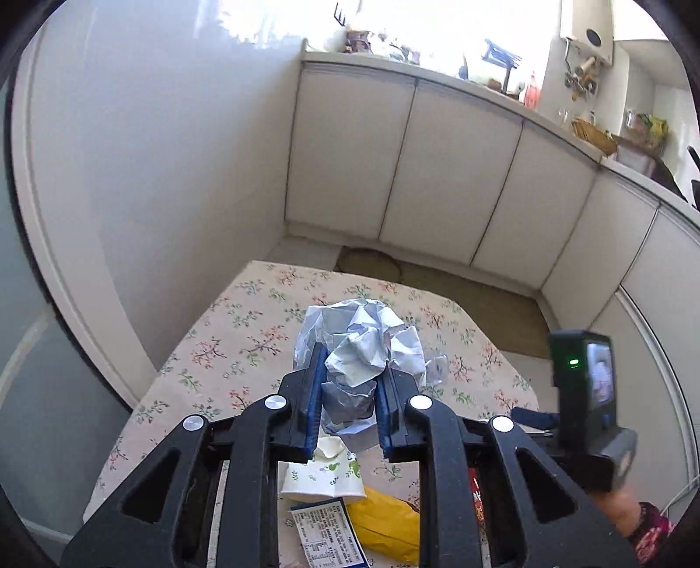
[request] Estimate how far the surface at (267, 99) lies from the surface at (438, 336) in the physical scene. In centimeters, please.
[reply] It comes to 75.1 cm.
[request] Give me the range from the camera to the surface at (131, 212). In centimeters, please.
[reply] Looks like 32.1 cm.
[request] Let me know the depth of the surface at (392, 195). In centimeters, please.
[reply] Estimated at 94.6 cm.
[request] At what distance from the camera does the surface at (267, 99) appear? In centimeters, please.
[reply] It's roughly 61.3 cm from the lens.
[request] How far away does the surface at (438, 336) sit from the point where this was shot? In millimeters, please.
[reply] Somewhere near 457 mm.
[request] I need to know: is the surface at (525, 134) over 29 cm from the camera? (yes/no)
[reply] yes
